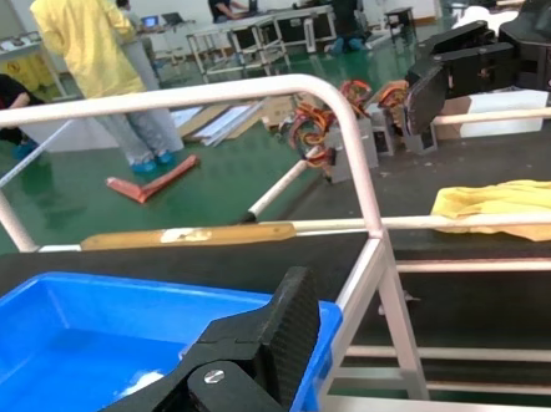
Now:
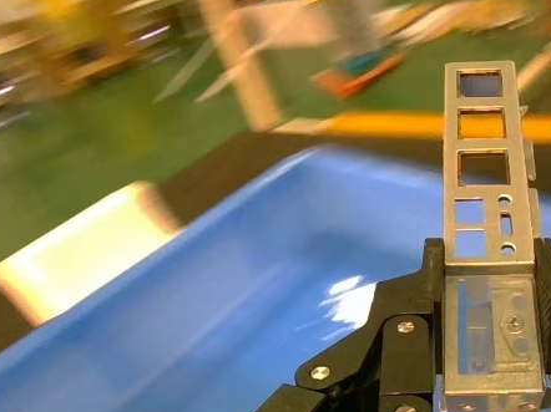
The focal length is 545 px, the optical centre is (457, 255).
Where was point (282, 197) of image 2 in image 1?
[25, 309]
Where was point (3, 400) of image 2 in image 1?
out of view
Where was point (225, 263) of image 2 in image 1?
out of view
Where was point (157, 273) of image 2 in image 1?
out of view
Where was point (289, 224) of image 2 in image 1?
[34, 329]
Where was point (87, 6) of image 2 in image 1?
out of view
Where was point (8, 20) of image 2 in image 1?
out of view
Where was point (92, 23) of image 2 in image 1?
out of view
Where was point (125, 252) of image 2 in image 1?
out of view
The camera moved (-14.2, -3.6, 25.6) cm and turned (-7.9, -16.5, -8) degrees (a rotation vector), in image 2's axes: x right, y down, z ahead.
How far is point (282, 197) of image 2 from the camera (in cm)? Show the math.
Same point in image 1: (25, 309)
Lens distortion: too large to triangulate
Depth ≈ 43.5 cm
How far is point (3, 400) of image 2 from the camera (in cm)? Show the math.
Same point in image 1: out of view, so can't triangulate
Depth ≈ 29.0 cm
